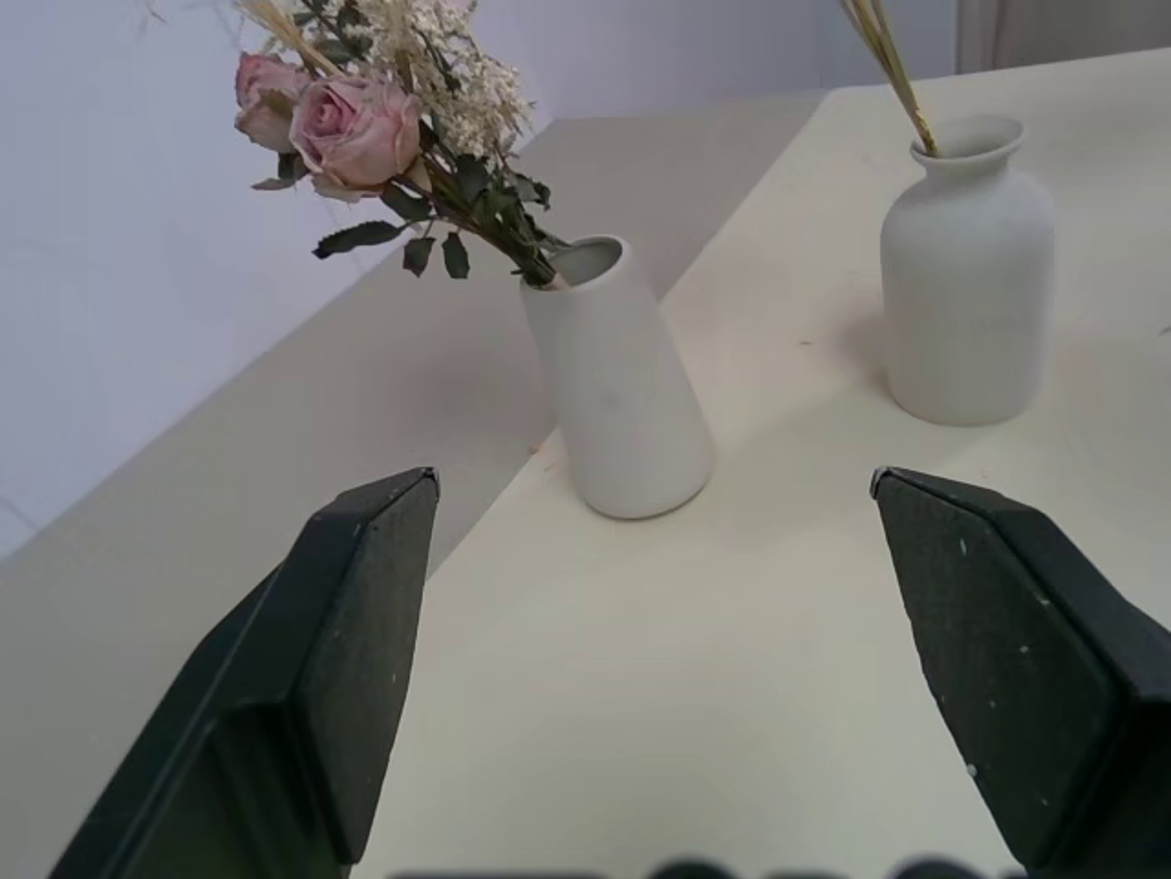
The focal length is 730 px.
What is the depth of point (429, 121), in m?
0.264
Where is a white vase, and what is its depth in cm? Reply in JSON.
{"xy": [970, 229], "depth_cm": 30.8}
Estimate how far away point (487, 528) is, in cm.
44.1
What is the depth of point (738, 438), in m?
0.432
